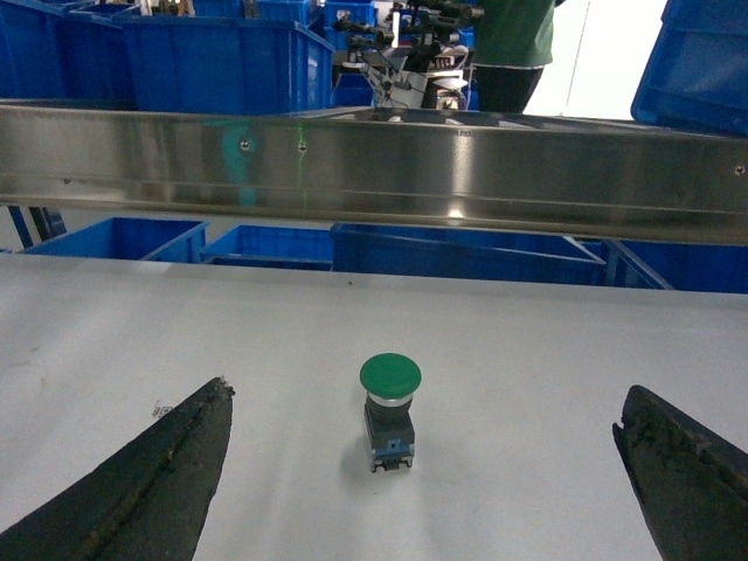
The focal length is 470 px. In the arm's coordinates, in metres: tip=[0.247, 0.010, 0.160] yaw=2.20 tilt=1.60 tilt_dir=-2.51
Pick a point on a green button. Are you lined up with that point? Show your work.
Green button: pixel (390, 409)
Going straight down, the gripper lands: below the picture
Gap right in the picture ≈ -0.002 m
Gap up in the picture ≈ 0.140 m
Picture right, in the arm's axes = (cos(yaw), sin(yaw)) = (cos(2.20), sin(2.20)) = (-0.589, 0.808)
Picture up, in the arm's axes = (-sin(yaw), cos(yaw)) = (-0.808, -0.589)
Move = gap right * picture right + gap up * picture up = -0.002 * (-0.589, 0.808) + 0.140 * (-0.808, -0.589) = (-0.112, -0.084) m
Goal = tip + move = (0.247, 0.010) + (-0.112, -0.084) = (0.135, -0.074) m
Distance to move = sqrt((-0.112)^2 + (-0.084)^2) = 0.140 m
Lined up (within 0.02 m)? 0.140 >= 0.02, so no
